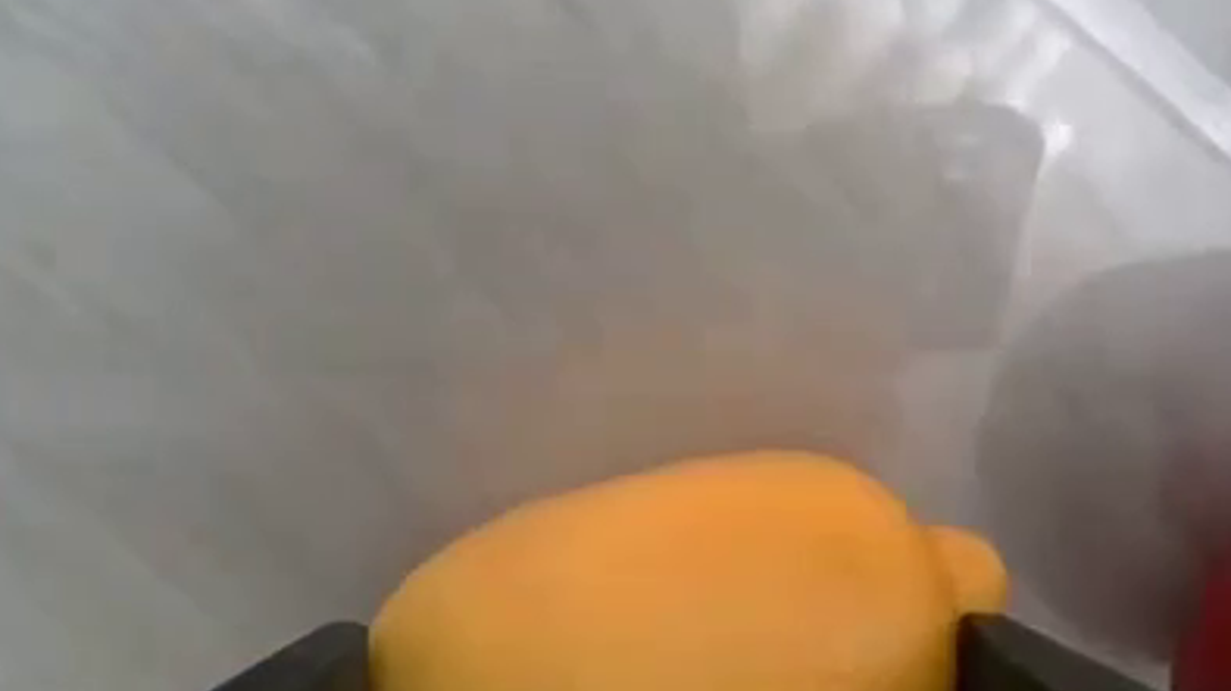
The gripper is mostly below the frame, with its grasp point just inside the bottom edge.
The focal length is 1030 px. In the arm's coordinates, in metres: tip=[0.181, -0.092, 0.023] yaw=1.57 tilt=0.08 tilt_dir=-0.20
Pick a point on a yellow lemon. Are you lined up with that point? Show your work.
Yellow lemon: at (657, 686)
Going straight down, the gripper lands at: (669, 673)
Gap right in the image ≈ -0.002 m
Gap up in the image ≈ 0.005 m
Image right, in the arm's axes = (cos(yaw), sin(yaw)) = (cos(1.57), sin(1.57)) = (0.001, 1.000)
Image up, in the arm's axes = (-sin(yaw), cos(yaw)) = (-1.000, 0.001)
Move = gap right · image right + gap up · image up = -0.002 · (0.001, 1.000) + 0.005 · (-1.000, 0.001) = (-0.005, -0.002) m
New position = tip + move = (0.181, -0.092) + (-0.005, -0.002) = (0.176, -0.094) m
Length of the move = √((-0.005)² + (-0.002)²) = 0.005 m
Lined up (within 0.02 m)? 0.005 < 0.02, so yes
